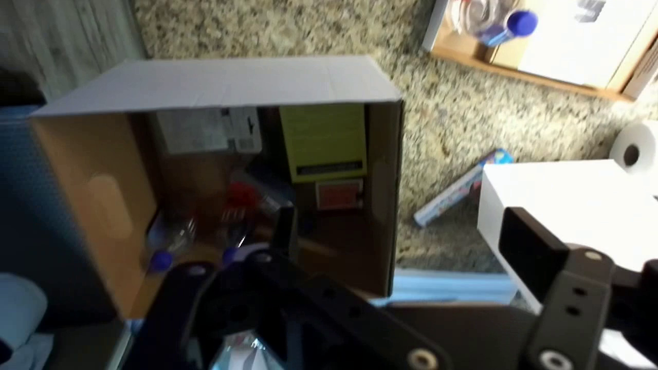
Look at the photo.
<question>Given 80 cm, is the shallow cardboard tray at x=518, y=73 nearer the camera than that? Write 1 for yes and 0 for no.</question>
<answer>1</answer>
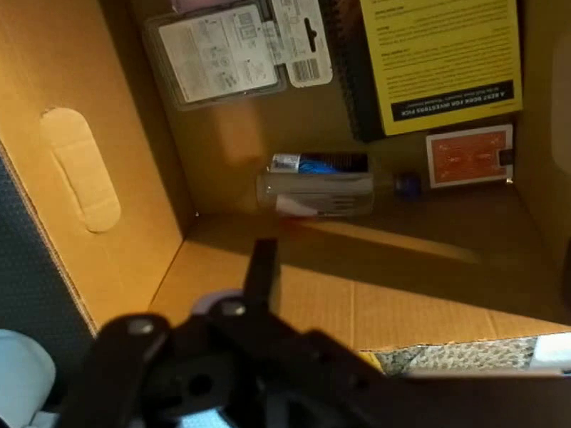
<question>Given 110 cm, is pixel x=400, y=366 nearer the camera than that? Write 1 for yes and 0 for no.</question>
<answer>1</answer>
